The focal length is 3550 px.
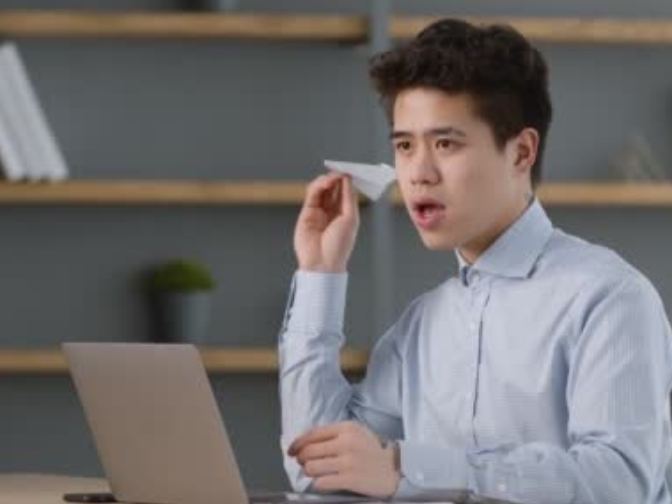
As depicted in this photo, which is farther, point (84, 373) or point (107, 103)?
point (107, 103)

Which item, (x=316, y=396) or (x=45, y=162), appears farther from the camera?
(x=45, y=162)

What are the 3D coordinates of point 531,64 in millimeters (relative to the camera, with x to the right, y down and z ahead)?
(261, -250, 4748)

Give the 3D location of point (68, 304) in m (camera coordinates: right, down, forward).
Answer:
(-0.65, 0.13, 8.55)

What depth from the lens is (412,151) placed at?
4.62 metres

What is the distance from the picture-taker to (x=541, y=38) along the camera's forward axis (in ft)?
28.3

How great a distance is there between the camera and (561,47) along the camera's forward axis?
29.6ft

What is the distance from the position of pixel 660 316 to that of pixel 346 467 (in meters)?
0.66

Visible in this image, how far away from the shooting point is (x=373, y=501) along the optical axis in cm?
396

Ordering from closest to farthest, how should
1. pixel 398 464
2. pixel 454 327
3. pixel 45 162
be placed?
1. pixel 398 464
2. pixel 454 327
3. pixel 45 162

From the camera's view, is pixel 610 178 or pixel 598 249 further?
pixel 610 178

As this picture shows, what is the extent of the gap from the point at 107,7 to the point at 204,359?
3.10 ft

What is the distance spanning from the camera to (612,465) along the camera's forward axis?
13.4 ft

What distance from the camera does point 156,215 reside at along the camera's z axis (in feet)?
28.3

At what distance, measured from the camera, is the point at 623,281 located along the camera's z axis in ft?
14.5

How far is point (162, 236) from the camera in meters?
8.62

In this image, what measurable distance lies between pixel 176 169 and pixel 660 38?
4.03 feet

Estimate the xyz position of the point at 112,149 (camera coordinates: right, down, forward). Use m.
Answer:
(-0.54, -0.25, 8.59)

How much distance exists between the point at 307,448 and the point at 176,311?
14.7 feet

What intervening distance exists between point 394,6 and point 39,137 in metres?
1.18

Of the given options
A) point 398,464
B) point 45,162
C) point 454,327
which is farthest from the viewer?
point 45,162

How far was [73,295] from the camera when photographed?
337 inches

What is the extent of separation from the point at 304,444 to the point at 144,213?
4720 mm
